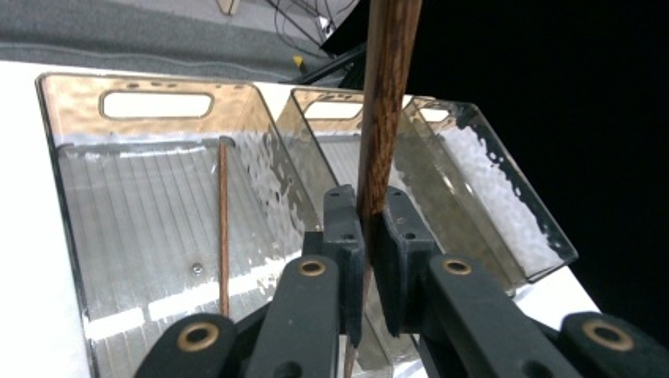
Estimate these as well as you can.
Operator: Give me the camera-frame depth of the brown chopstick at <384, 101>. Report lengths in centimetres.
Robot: 7.1 centimetres
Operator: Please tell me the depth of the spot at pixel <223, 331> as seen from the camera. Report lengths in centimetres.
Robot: 5.5 centimetres
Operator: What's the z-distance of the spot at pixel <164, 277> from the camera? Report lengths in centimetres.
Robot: 25.7 centimetres
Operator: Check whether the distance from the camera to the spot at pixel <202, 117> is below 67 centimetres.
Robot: yep
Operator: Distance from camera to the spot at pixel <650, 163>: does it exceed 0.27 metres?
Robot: yep
